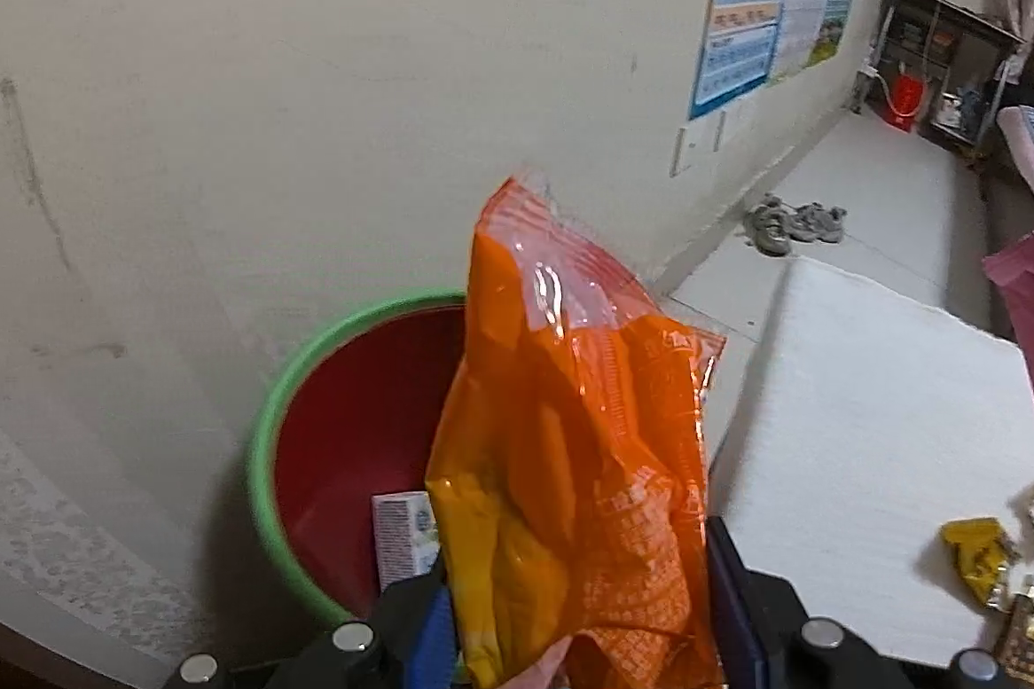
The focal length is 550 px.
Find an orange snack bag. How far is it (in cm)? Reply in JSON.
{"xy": [586, 458], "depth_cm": 9.2}
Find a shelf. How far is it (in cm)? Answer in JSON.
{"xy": [941, 68], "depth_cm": 190.5}
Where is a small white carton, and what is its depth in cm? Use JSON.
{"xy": [404, 538], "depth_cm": 40.0}
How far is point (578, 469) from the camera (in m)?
0.092
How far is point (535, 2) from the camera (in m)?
0.380
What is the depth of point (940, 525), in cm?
29.6
